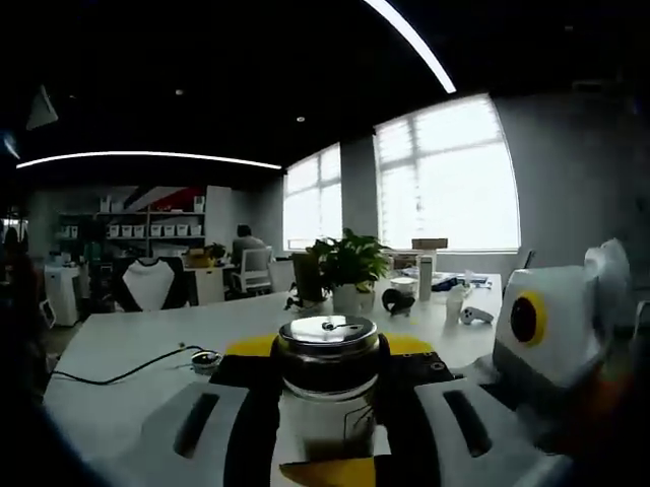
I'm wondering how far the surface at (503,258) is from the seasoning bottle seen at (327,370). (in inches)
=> 89.0 in
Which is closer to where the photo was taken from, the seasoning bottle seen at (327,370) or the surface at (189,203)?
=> The seasoning bottle seen at (327,370)
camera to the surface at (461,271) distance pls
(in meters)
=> 1.922 m
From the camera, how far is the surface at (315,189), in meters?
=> 3.659 m
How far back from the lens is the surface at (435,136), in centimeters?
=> 207.4 cm
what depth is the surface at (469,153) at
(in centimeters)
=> 179.8 cm
